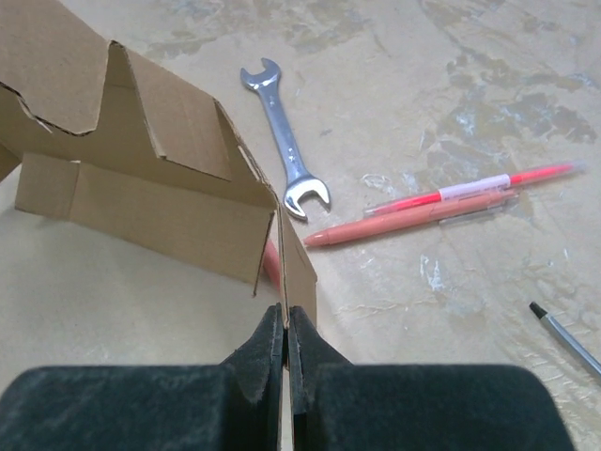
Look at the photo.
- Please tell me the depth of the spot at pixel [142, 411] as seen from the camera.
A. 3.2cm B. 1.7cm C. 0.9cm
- A.
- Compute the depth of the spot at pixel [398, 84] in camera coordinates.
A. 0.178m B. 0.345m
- B.
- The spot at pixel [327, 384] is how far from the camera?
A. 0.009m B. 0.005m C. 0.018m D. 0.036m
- D.
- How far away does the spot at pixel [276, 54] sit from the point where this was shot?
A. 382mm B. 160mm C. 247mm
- A.
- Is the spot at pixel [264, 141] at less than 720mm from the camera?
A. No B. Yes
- B.
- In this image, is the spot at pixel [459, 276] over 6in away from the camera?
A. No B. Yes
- B.
